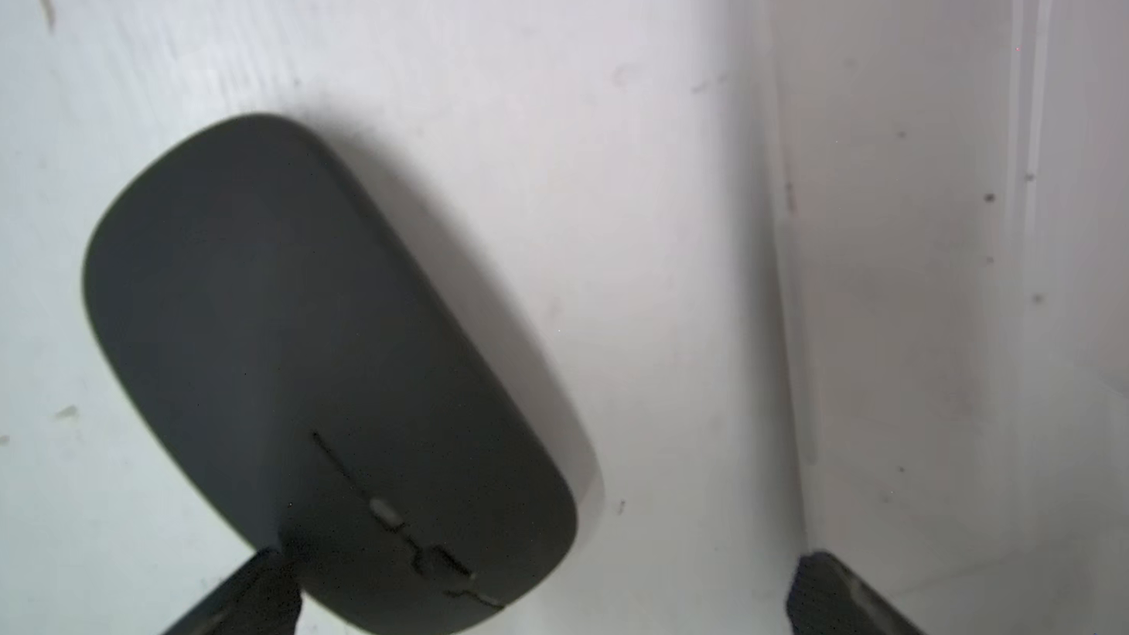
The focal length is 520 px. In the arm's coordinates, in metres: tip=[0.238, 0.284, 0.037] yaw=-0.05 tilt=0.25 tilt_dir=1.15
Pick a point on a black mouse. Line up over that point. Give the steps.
Black mouse: pixel (309, 368)
Where the gripper would land: (532, 546)
Offset right in the image ~ -0.039 m
Offset up in the image ~ 0.037 m
Image right, in the arm's axes = (cos(yaw), sin(yaw)) = (cos(-0.05), sin(-0.05)) = (0.999, -0.050)
Image up, in the arm's axes = (-sin(yaw), cos(yaw)) = (0.050, 0.999)
Move = offset right * image right + offset up * image up = -0.039 * (0.999, -0.050) + 0.037 * (0.050, 0.999) = (-0.037, 0.039) m
New position = tip + move = (0.238, 0.284) + (-0.037, 0.039) = (0.201, 0.323) m
Length of the move = sqrt((-0.037)**2 + 0.039**2) = 0.054 m
Already lined up (within 0.02 m)? 0.054 >= 0.02, so no
